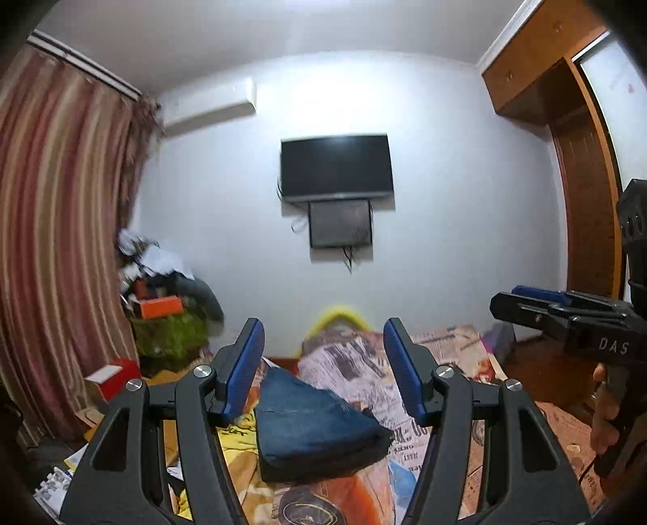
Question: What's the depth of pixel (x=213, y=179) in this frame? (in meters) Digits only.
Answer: 1.662

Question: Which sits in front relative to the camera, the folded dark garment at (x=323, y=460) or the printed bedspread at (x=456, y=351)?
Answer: folded dark garment

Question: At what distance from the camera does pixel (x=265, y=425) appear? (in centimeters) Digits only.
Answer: 41.3

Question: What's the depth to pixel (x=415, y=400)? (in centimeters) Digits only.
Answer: 7.5

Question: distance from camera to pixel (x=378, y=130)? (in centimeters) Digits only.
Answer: 155.2

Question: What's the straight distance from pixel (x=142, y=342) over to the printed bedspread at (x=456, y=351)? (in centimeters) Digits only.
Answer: 183.9

